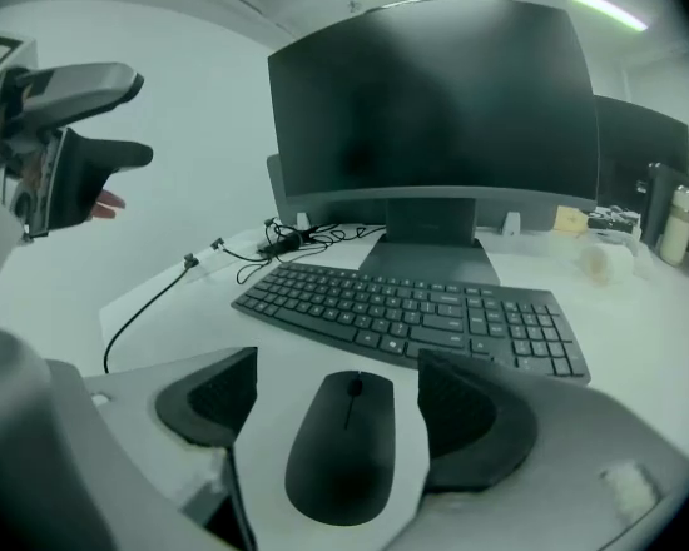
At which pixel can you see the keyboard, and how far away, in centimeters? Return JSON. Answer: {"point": [420, 311], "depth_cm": 19.9}
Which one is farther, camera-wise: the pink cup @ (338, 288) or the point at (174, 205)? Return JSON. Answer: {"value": null}
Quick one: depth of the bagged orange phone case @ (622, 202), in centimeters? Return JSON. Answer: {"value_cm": null}
